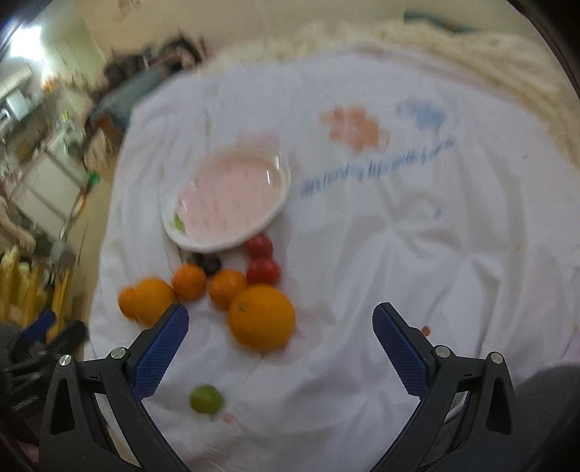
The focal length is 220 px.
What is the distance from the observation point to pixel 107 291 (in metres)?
0.27

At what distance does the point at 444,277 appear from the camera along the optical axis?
0.620 ft

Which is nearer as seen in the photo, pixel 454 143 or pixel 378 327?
pixel 378 327

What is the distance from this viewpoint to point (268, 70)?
0.59 metres

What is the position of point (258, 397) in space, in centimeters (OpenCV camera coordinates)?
(-2.1, 14.4, 17.1)

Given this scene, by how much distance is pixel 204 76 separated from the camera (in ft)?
2.10

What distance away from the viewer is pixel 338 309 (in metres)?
0.20

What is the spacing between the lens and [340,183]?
27.6 centimetres

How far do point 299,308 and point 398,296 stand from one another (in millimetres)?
100

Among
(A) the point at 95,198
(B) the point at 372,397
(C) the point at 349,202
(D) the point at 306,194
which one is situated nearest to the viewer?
(B) the point at 372,397

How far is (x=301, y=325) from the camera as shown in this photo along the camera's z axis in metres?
0.20

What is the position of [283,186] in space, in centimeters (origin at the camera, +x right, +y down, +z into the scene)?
(0.3, -7.2, 28.9)

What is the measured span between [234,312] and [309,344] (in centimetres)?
7.4

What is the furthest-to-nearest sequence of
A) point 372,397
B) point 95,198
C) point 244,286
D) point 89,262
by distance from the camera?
point 95,198 → point 89,262 → point 244,286 → point 372,397

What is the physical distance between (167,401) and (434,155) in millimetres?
477

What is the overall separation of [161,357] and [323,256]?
0.614ft

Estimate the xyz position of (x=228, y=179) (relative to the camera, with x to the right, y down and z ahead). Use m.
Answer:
(-0.087, -0.103, 0.356)

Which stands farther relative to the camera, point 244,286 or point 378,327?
point 244,286

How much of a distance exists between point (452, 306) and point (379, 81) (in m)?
0.52

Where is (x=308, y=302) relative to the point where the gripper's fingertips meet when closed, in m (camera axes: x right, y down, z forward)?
(0.026, 0.024, 0.085)

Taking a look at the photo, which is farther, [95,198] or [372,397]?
[95,198]

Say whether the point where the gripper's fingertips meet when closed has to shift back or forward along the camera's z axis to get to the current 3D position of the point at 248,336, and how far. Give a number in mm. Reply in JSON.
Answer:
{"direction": "forward", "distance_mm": 57}

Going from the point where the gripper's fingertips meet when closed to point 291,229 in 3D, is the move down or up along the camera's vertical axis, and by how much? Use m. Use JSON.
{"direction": "up", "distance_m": 0.051}

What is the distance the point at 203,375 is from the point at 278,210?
21.4 cm

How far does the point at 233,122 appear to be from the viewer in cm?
43.8

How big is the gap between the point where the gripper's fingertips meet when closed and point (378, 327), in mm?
57

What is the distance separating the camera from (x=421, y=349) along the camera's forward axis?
6.4 centimetres
